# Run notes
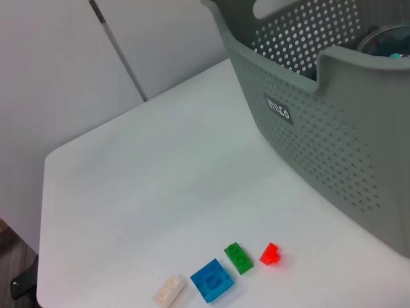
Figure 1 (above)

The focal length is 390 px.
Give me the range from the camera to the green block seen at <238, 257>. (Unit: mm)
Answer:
383 millimeters
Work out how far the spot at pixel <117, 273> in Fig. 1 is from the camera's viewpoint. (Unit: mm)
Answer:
449 millimeters
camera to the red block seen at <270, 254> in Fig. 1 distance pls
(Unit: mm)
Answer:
368 millimeters
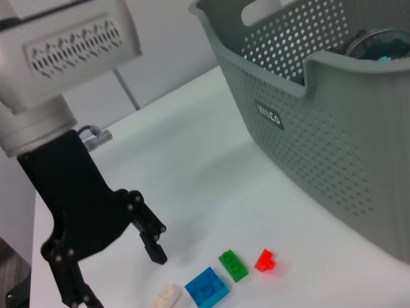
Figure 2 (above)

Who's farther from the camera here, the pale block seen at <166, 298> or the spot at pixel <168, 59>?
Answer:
the spot at pixel <168, 59>
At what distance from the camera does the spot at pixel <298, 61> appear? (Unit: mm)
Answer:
559 millimeters
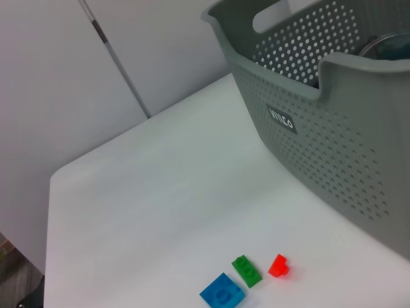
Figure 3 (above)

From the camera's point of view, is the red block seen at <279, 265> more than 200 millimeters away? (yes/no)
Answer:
yes
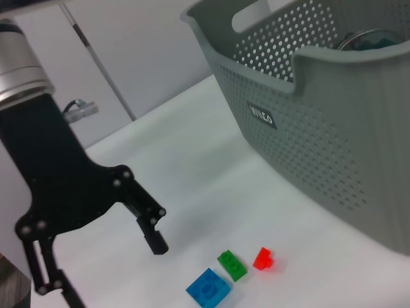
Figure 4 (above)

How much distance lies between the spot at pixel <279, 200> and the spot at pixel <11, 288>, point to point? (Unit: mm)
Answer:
1716 millimeters
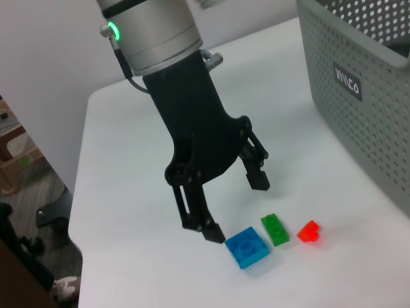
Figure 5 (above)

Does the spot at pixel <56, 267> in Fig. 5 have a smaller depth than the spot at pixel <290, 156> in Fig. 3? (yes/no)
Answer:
no
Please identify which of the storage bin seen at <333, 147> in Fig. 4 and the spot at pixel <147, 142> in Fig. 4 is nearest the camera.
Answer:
the storage bin seen at <333, 147> in Fig. 4
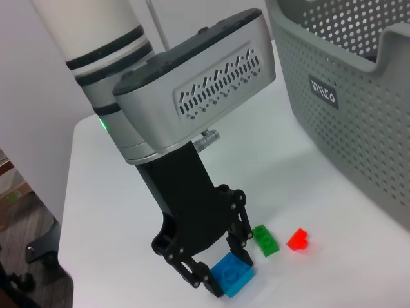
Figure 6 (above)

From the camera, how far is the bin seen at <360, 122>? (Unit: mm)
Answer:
327 millimeters
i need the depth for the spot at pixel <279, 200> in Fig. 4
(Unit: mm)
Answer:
437 millimeters
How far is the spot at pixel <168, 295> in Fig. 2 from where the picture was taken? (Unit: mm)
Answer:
394 millimeters
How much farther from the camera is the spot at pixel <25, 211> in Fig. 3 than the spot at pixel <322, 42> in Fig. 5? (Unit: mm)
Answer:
421 millimeters
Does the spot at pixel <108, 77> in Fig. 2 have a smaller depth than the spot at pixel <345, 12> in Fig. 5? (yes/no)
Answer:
no
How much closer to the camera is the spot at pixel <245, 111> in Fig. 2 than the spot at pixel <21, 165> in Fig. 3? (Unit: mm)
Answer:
290 millimeters
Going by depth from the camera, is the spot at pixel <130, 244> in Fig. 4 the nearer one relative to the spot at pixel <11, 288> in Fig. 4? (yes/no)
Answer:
yes
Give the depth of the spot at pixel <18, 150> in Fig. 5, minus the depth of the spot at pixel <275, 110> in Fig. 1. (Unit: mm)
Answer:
1741 millimeters
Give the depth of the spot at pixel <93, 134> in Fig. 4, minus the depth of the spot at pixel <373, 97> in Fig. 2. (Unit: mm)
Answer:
562 millimeters
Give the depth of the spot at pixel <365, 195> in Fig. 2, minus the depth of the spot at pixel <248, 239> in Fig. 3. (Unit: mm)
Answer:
-124 millimeters
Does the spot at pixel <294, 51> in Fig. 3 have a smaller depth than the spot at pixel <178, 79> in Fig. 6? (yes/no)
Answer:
no
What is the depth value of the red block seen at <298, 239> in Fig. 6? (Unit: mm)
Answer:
361 millimeters
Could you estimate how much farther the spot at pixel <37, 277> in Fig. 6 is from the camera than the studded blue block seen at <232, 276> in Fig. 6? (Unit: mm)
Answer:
1140 millimeters
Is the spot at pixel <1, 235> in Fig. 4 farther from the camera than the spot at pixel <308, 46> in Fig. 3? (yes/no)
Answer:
yes
